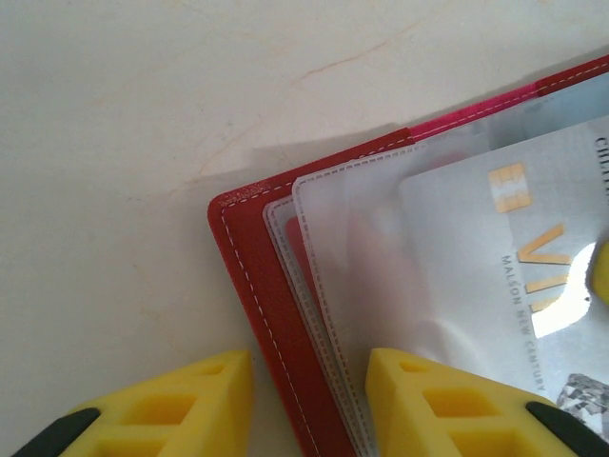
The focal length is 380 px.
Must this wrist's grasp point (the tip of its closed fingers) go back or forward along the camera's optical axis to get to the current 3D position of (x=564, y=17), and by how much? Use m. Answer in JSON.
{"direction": "forward", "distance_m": 0.020}

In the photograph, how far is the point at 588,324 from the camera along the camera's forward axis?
3.87 inches

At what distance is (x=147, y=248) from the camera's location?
0.092 m

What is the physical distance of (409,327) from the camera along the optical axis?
0.311 feet

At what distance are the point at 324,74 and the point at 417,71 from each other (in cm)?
2.7

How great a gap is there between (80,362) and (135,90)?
0.221 feet

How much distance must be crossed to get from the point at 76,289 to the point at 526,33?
14.3cm

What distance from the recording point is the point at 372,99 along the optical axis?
0.102 m

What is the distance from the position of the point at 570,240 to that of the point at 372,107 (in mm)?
61

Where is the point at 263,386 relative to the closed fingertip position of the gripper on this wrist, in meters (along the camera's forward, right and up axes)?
(0.003, -0.012, -0.006)

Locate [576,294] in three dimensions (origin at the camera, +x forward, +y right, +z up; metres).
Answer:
(0.097, 0.071, -0.017)

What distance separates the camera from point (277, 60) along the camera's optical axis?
98mm

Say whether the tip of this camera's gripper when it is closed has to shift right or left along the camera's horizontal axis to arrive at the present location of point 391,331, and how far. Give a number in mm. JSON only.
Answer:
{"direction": "right", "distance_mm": 20}

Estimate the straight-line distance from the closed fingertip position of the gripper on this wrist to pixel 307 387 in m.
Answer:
0.005

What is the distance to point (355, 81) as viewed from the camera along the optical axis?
10.2 centimetres

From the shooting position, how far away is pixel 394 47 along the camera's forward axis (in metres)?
0.104

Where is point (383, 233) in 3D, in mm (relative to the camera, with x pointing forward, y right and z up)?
(93, 19, -1)

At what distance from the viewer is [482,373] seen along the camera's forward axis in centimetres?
9.8

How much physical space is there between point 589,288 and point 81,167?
13.2cm

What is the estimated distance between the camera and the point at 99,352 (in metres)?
0.090

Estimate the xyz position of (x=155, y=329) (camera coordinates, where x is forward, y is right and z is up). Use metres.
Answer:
(0.092, -0.037, -0.025)
